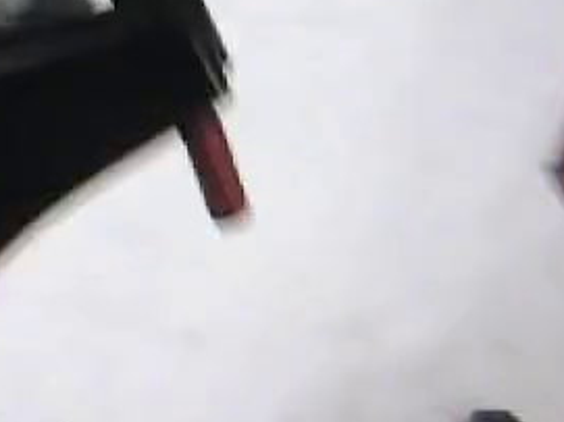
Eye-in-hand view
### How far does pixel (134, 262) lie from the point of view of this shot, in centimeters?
62.8cm.

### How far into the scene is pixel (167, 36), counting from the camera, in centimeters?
23.3cm.

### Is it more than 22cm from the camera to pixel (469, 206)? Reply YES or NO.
YES.

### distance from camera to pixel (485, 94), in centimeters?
51.5cm.

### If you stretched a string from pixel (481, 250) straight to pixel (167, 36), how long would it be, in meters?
0.262m.

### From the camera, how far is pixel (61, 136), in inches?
9.3in.

